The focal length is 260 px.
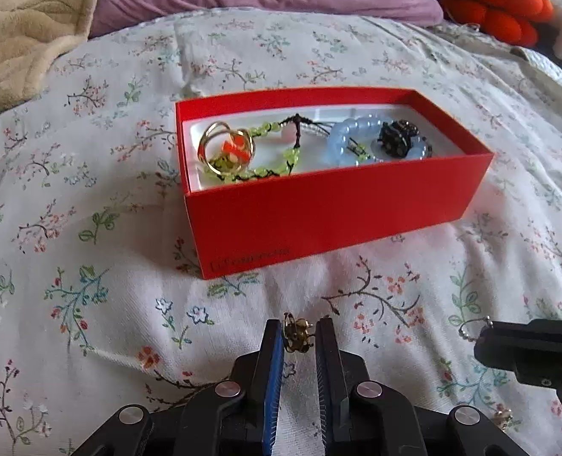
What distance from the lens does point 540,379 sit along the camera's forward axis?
0.080m

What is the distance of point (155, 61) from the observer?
30.4cm

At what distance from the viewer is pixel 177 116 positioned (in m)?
0.163

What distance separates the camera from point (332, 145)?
0.565 ft

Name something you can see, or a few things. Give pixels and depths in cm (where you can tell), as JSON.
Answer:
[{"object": "dark ornament", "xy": [397, 137], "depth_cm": 18.0}, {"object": "pale blue bead bracelet", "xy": [357, 135]}, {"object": "small gold ring", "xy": [297, 333]}, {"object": "floral bedspread", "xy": [91, 212], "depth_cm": 17.3}, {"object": "open red box", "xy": [333, 212], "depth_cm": 15.0}, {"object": "green bead strand", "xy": [291, 157]}]

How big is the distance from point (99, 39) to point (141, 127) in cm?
29.5

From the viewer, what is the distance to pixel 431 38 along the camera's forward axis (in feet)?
1.405

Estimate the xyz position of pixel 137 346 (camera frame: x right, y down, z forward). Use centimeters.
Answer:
(-6.5, 5.2, 12.3)

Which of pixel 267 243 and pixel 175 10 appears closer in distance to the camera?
pixel 267 243

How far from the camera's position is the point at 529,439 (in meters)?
0.090

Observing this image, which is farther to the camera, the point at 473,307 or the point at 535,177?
the point at 535,177

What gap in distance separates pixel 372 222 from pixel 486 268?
0.271 feet

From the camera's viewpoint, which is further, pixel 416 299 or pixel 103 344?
pixel 416 299

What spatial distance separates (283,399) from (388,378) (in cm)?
4.9

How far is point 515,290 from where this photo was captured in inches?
5.98

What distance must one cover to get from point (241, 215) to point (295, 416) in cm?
8.9

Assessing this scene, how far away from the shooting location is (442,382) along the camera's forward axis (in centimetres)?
12.2

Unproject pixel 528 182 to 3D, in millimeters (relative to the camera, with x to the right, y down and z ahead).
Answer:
(232, -46, 226)
